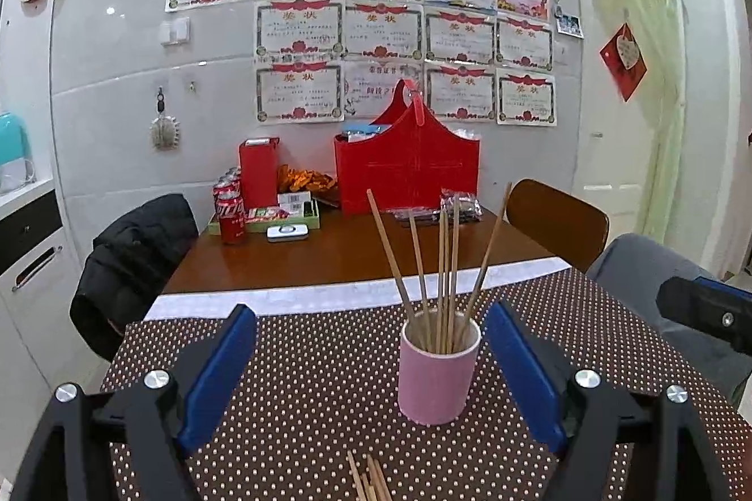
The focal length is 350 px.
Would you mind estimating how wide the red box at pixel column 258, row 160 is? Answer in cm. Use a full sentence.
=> For the red box at pixel column 258, row 160, the width is 10.5 cm.
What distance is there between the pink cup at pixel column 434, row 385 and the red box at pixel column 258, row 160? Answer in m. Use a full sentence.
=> A straight line from the pink cup at pixel column 434, row 385 to the red box at pixel column 258, row 160 would be 0.796 m long.
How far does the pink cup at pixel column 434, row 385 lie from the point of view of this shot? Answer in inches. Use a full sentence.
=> The distance between the lens and the pink cup at pixel column 434, row 385 is 12.2 in.
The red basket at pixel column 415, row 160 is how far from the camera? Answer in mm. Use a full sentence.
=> The camera is separated from the red basket at pixel column 415, row 160 by 950 mm.
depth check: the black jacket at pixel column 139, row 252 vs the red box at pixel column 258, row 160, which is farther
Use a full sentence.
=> Between the red box at pixel column 258, row 160 and the black jacket at pixel column 139, row 252, the one that lies farther from the camera is the red box.
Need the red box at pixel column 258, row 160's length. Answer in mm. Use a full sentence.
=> From one end to the other, the red box at pixel column 258, row 160 is roughly 194 mm.
